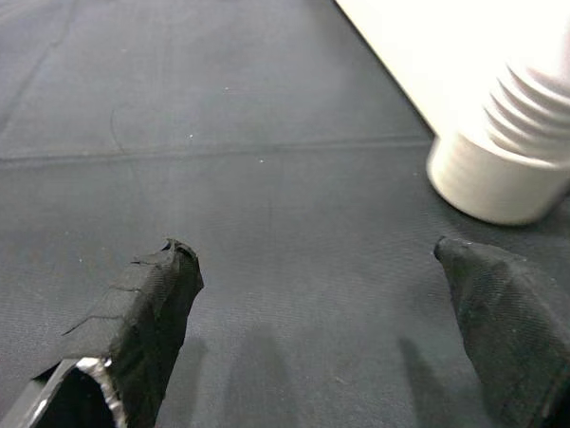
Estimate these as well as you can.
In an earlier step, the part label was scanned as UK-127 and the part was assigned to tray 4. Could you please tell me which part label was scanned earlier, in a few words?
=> The label was UK-127.
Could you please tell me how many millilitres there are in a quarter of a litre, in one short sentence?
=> A quarter of a litre is 250 millilitres.
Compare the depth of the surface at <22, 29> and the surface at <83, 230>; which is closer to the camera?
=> the surface at <83, 230>
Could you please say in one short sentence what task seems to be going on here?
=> An open gripper seems to be moving over a dark surface, perhaps to pick something up.
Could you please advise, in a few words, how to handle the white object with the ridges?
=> Grip its sides gently and evenly.
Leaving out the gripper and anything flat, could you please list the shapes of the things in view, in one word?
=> Cylinder
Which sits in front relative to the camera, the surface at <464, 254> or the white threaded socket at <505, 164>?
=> the surface at <464, 254>
